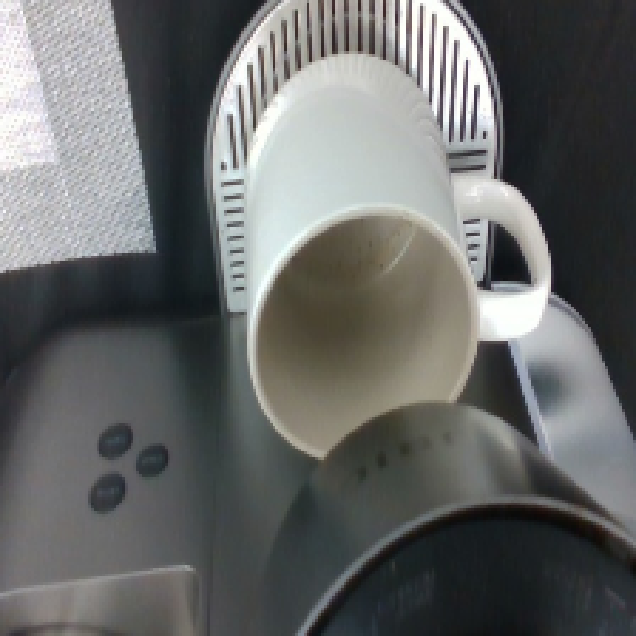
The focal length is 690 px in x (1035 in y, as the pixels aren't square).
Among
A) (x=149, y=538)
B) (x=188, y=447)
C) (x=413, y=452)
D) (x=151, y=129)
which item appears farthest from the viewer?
(x=151, y=129)

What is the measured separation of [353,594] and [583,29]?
0.939 feet

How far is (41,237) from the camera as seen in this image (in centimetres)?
38.2

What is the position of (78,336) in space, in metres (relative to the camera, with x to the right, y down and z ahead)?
(-0.138, 0.006, 0.387)

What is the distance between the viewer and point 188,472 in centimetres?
32.7

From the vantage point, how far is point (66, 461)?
0.335 metres

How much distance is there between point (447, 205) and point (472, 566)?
0.163 m

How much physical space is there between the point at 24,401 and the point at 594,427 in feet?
0.978

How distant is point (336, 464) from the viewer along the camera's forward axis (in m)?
0.164

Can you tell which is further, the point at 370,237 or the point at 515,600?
the point at 370,237

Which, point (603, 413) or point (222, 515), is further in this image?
point (603, 413)

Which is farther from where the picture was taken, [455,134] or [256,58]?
[455,134]

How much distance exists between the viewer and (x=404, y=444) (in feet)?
0.537

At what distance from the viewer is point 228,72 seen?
1.066 feet

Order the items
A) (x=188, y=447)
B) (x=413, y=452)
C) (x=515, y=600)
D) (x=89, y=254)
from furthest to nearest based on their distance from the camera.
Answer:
(x=89, y=254) → (x=188, y=447) → (x=413, y=452) → (x=515, y=600)

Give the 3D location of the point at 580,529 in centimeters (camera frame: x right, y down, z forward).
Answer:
(4.8, 2.6, 13.2)

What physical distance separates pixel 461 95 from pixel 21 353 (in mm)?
268

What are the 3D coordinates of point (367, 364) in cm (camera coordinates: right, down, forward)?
(1.9, 1.5, 34.1)

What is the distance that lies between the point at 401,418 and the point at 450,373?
0.422 feet

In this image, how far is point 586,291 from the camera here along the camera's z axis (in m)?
0.423

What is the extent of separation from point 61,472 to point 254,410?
9.2cm

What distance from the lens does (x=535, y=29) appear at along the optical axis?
0.352 metres

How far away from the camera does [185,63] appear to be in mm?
346
